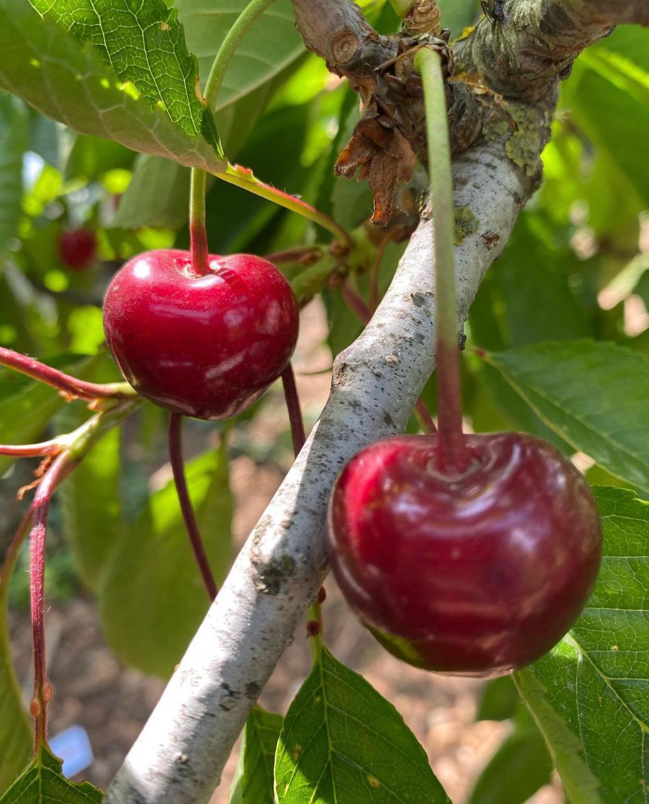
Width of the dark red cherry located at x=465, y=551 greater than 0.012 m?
Yes.
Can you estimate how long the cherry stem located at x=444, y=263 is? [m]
About 0.037 m, I think.
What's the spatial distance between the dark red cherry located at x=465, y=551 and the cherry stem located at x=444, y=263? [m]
That's roughly 0.025 m.
